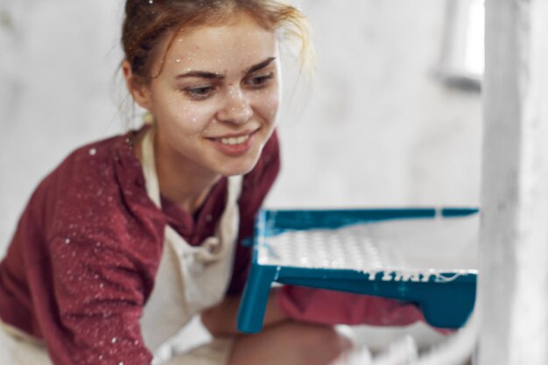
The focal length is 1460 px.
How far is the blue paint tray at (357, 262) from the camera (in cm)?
168.6
